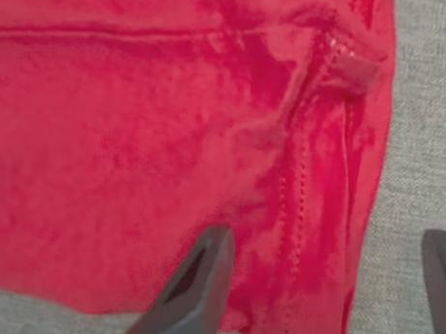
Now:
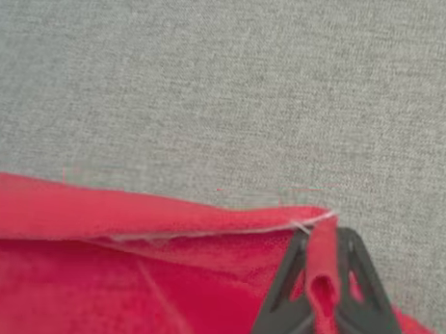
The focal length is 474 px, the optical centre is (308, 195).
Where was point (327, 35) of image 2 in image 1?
out of view
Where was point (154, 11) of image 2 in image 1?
out of view
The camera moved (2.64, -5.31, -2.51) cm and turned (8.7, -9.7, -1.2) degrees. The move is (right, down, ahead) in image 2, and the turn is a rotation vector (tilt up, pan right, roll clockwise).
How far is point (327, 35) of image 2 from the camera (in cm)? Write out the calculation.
In image 1: out of view, so can't triangulate
Depth: about 19.1 cm
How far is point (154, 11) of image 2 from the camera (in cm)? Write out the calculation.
In image 1: out of view, so can't triangulate
Depth: about 21.0 cm
